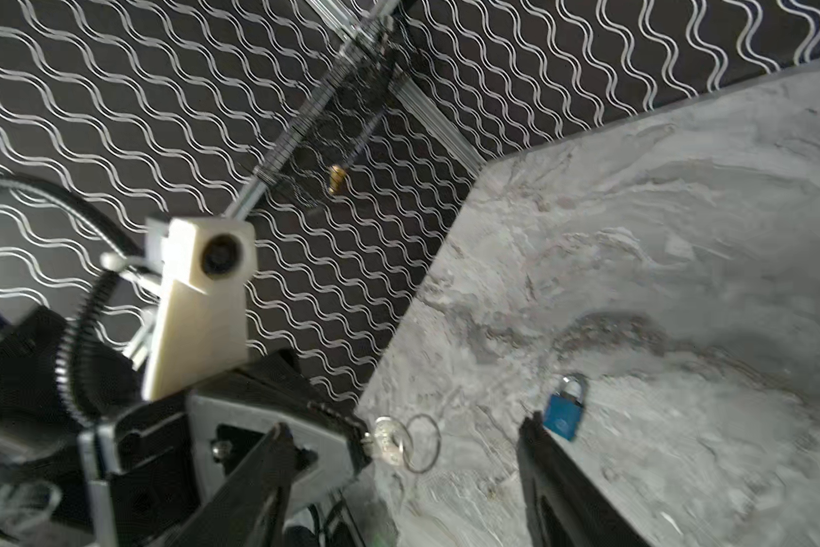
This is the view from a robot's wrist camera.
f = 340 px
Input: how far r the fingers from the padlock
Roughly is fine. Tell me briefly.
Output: The gap from the gripper tips to the padlock is around 33 cm.
